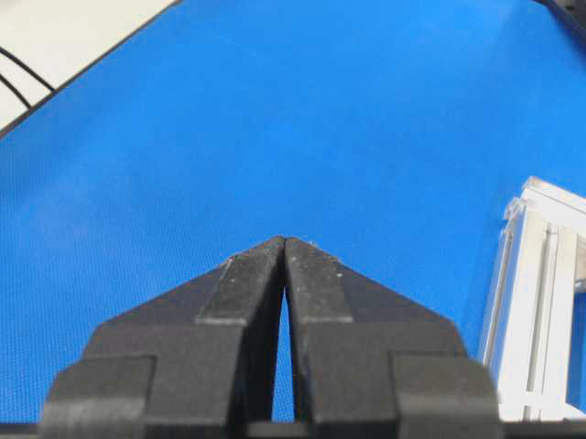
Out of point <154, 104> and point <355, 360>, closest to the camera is point <355, 360>.
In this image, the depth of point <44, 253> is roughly 25.5 cm.
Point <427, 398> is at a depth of 7.7 cm.
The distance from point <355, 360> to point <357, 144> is 27.6 cm.
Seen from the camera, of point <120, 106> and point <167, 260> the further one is point <120, 106>.
